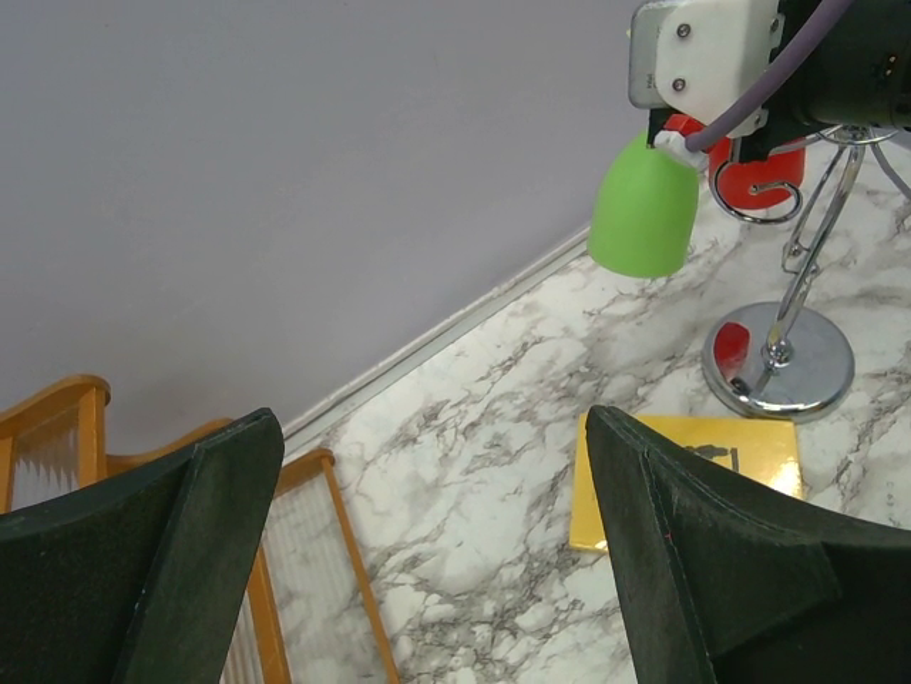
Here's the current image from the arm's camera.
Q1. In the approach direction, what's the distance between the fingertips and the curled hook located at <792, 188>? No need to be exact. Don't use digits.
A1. twenty centimetres

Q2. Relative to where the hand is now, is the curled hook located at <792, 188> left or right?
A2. right

